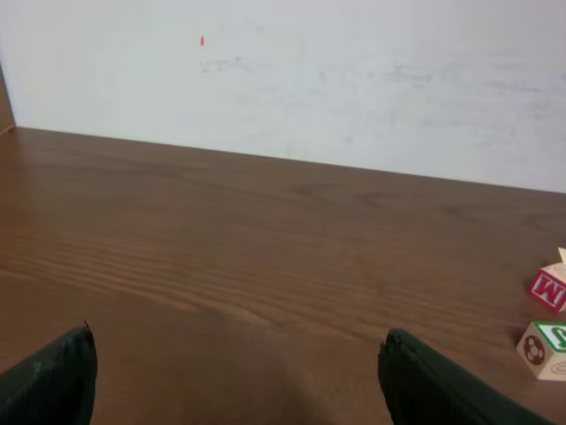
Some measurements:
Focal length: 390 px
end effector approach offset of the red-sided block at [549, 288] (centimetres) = 21.4
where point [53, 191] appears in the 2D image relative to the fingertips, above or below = above
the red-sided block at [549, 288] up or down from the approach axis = down
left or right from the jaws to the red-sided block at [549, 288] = right
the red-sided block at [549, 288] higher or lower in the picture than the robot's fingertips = higher
